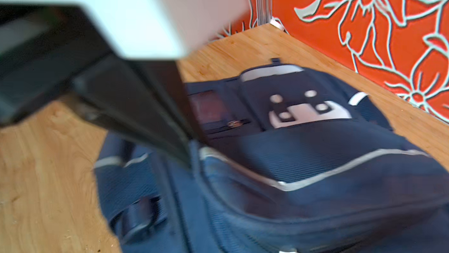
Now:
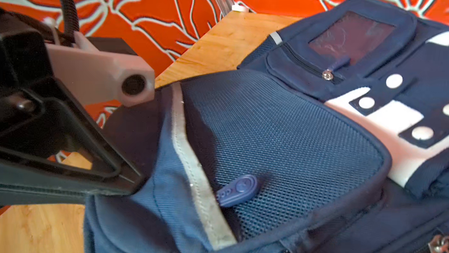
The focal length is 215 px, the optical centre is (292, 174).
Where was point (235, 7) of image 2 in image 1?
[272, 21]
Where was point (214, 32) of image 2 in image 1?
[250, 35]
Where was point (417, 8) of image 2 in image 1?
[423, 94]
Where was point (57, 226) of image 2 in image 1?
[43, 162]
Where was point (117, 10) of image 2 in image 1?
out of view
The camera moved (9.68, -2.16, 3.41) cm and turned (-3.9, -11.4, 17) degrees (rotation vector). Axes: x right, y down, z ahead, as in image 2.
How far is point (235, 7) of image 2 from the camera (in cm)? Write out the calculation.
Match in image 1: (272, 21)
Lens distortion: small, but non-square pixels can throw off triangulation
Estimated depth ≈ 60.8 cm
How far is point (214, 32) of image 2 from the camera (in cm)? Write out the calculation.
Match in image 1: (250, 35)
Lens distortion: small, but non-square pixels can throw off triangulation
Estimated depth ≈ 57.0 cm
